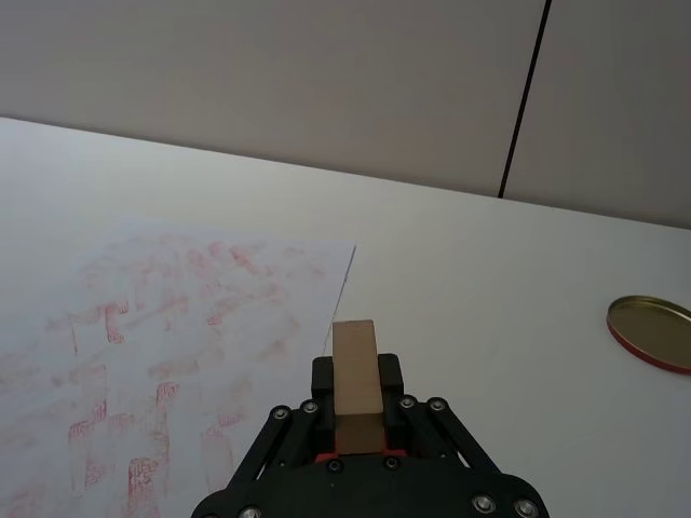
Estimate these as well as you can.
pixel of the stamp: (x=354, y=379)
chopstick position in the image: Can't see any chopstick.
pixel (x=441, y=451) distance from pixel (x=287, y=107): 40.7 centimeters.
pixel (x=288, y=113) camera depth: 45.9 centimeters.
